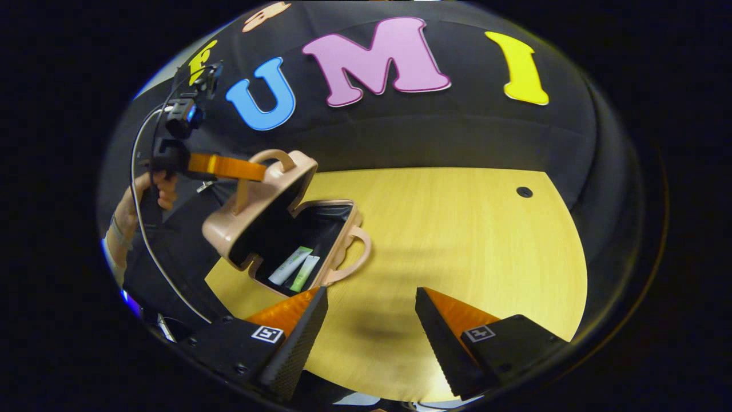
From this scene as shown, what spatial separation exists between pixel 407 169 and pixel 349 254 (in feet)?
1.419

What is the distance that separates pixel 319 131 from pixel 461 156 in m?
0.498

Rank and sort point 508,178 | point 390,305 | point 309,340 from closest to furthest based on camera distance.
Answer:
point 309,340 < point 390,305 < point 508,178

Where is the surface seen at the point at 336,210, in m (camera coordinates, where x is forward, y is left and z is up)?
(0.522, 0.089, 0.000)

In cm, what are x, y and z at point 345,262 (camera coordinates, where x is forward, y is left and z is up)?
(42.1, 5.2, -14.2)

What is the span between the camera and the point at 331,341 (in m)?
0.267

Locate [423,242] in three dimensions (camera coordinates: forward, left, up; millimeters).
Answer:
(407, -131, -85)

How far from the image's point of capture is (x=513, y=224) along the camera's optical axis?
35.2cm

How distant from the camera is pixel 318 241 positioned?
1.613 feet

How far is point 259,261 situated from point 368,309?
31.3cm

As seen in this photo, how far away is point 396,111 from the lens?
45.6 centimetres

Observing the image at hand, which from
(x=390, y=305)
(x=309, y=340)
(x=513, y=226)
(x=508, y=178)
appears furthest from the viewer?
(x=508, y=178)

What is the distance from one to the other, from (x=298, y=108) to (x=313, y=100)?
0.214 ft

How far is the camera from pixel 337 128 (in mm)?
550

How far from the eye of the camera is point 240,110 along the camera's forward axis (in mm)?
472

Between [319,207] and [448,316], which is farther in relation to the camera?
[319,207]

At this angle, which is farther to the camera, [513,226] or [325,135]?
[325,135]

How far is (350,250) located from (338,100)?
0.487 m

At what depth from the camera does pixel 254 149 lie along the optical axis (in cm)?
66.7

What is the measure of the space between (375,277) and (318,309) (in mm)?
280

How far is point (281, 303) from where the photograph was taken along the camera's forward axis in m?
0.103

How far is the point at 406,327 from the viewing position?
0.262 meters

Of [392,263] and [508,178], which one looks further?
[508,178]
